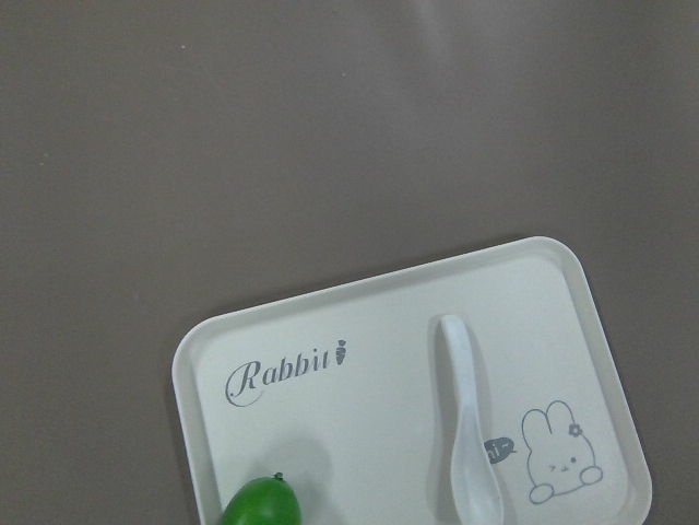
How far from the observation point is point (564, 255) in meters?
0.392

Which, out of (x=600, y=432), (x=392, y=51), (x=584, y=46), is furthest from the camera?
(x=584, y=46)

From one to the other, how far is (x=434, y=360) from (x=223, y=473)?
0.162 m

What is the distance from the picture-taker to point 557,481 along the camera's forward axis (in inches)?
14.29

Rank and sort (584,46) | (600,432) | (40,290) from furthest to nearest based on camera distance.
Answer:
(584,46), (600,432), (40,290)

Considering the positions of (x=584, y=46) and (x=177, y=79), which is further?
(x=584, y=46)

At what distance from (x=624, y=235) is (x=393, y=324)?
0.207 meters

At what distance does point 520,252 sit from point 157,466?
0.299 metres

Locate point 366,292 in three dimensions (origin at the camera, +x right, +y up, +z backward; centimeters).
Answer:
(1.2, -2.0, -36.8)

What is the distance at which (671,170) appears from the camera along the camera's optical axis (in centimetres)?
43.1

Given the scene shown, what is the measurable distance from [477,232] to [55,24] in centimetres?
35.2

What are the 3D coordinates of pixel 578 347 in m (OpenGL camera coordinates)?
(0.173, -0.062, -0.386)

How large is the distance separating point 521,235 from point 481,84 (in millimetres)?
130

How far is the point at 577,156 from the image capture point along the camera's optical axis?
0.420 meters

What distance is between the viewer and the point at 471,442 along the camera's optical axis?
354 mm

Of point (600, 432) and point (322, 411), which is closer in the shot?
point (322, 411)

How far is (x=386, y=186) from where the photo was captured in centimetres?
38.9

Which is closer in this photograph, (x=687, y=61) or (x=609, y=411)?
(x=609, y=411)

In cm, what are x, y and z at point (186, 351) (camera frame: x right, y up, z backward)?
(-10.8, -5.7, -33.6)

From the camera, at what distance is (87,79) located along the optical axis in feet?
1.209

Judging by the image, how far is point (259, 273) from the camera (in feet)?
1.186

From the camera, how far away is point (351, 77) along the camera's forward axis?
0.401 meters

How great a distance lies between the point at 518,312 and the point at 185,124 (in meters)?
0.285
